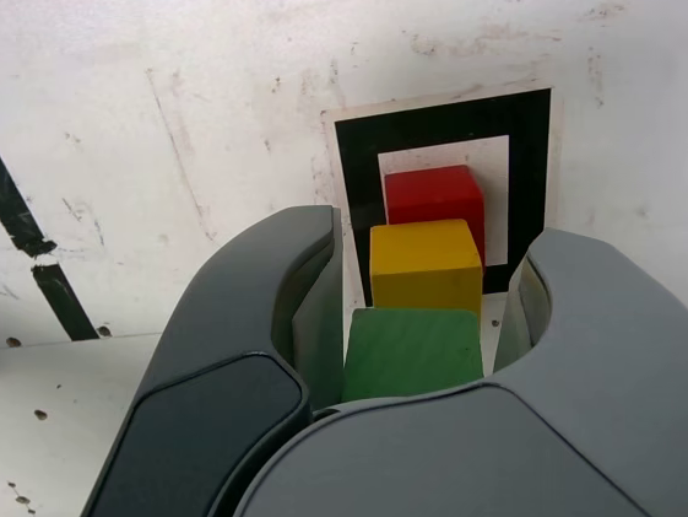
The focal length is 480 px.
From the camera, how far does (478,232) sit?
0.21 meters

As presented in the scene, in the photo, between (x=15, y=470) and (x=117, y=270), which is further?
(x=15, y=470)

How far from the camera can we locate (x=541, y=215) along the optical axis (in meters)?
0.24

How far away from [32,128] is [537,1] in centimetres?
23.9

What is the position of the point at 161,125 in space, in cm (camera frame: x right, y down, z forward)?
(-8.9, -6.4, 22.9)

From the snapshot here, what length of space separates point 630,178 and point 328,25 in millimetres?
159

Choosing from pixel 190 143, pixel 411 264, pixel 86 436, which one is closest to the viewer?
pixel 411 264

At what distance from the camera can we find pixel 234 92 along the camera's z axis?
22.0 centimetres

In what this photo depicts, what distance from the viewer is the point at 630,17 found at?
200mm

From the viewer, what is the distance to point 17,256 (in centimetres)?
26.9

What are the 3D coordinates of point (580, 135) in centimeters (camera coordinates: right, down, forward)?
(10.8, -5.6, 22.4)

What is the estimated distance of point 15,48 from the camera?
214mm

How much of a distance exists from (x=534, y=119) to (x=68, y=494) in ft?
1.46

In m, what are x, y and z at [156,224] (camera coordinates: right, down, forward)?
(-0.102, -0.019, 0.256)

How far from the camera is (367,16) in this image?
0.666 ft

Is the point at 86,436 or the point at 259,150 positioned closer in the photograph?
the point at 259,150

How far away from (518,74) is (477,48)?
0.070 feet

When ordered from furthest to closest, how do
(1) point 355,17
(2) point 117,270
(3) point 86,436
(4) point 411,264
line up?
(3) point 86,436 → (2) point 117,270 → (1) point 355,17 → (4) point 411,264

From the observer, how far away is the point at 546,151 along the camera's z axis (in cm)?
22.9

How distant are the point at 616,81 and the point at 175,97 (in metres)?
0.20

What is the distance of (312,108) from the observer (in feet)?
0.73

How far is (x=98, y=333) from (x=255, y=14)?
21.3 cm

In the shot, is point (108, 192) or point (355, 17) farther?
point (108, 192)
